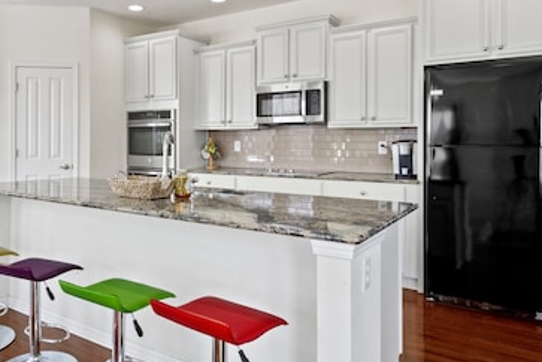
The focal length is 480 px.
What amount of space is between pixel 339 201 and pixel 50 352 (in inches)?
74.0

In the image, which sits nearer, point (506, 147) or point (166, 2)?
point (506, 147)

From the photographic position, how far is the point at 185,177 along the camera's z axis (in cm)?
261

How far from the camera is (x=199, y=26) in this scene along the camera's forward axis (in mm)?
5798

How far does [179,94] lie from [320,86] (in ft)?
5.09

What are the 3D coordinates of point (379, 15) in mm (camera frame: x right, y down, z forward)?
(1046, -1624, 4772)

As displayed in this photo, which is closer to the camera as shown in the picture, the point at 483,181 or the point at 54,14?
the point at 483,181

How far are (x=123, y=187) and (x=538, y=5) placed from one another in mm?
3168

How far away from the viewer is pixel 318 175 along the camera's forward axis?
450 cm

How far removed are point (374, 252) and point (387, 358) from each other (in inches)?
29.7

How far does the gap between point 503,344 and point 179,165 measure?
3.33m

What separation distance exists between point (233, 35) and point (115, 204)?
12.4 feet

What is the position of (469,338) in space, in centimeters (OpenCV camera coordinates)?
(122, 98, 339)

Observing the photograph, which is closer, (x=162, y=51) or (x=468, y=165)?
(x=468, y=165)

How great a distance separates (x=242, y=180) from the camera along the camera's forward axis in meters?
4.74

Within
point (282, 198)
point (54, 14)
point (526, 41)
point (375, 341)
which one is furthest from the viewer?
point (54, 14)

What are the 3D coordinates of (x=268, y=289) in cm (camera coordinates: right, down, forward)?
(-3, 50, 231)

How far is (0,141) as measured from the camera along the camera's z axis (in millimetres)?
4830

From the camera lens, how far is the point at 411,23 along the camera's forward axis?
428 cm

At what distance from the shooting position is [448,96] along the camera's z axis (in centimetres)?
383

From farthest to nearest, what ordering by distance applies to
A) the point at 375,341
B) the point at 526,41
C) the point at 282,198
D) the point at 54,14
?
1. the point at 54,14
2. the point at 526,41
3. the point at 282,198
4. the point at 375,341

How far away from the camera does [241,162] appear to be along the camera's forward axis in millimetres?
5591

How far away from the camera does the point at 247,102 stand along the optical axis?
517 cm
